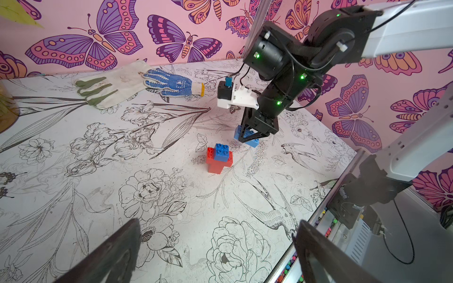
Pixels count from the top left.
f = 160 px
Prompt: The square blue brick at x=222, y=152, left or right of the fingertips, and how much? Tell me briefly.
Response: Close to 6 millimetres right.

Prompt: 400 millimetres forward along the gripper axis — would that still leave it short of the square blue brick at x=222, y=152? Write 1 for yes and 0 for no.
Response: 0

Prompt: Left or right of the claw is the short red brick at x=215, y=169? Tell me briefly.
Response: Looks like left.

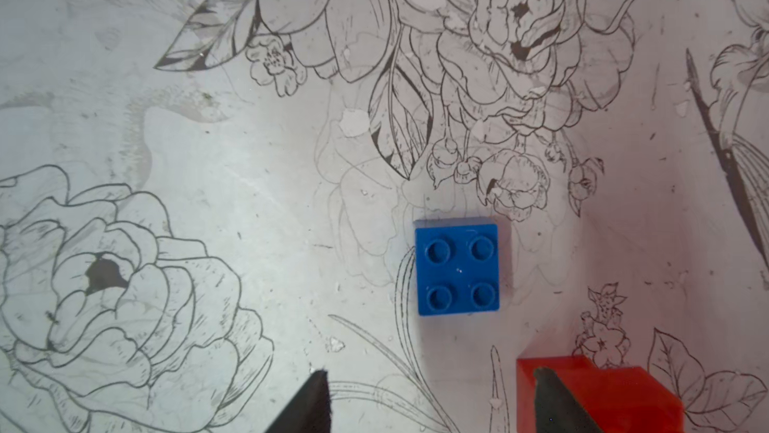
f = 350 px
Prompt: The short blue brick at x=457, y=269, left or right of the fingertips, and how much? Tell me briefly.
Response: Close to 8 millimetres right.

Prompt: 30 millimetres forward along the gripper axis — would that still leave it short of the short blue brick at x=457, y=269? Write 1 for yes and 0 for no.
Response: 1

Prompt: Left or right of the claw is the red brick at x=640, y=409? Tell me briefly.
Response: Looks like right.

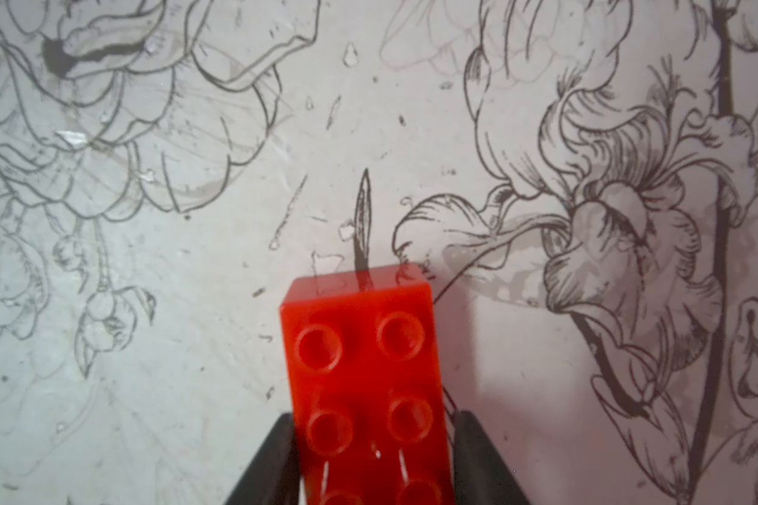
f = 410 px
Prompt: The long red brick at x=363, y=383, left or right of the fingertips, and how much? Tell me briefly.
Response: Close to 3 millimetres left.

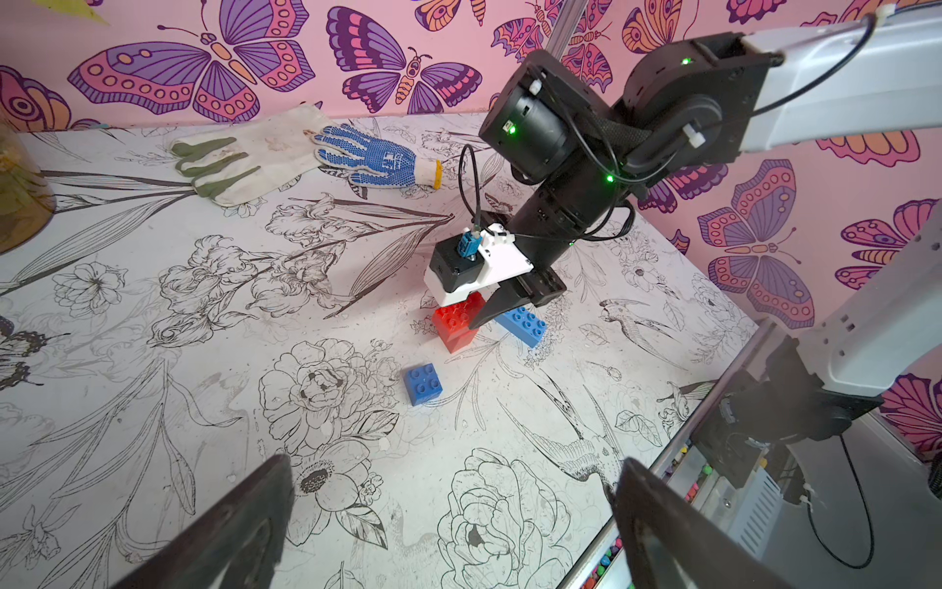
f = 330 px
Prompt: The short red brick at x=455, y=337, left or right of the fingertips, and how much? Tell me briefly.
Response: Close to 6 millimetres left.

